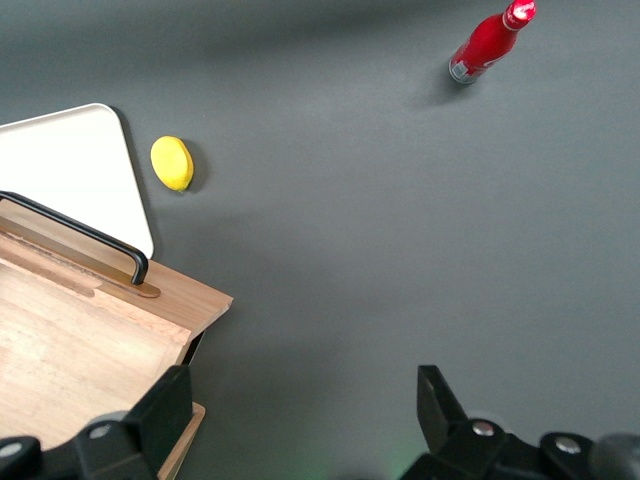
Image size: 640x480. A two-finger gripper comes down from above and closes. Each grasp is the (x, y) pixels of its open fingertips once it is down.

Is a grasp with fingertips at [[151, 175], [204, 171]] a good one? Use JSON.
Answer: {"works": true}

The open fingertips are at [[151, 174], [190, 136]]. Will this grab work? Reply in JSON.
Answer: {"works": true}

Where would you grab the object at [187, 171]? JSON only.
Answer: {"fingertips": [[155, 177], [201, 157]]}

